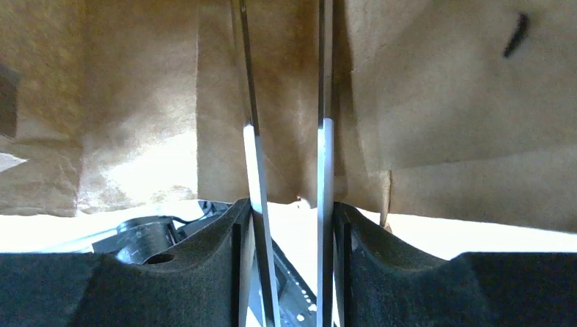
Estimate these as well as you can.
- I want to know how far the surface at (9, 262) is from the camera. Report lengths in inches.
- The camera is 1.4 in from the surface at (9, 262).
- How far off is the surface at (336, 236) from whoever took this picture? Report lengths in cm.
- It's roughly 11.0 cm from the lens.
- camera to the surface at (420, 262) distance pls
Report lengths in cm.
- About 6.9 cm.
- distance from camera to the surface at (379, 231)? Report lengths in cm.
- Estimated at 9.5 cm.
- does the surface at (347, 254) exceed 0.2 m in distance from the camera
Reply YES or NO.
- NO.
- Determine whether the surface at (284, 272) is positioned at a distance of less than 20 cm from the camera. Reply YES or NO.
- NO.
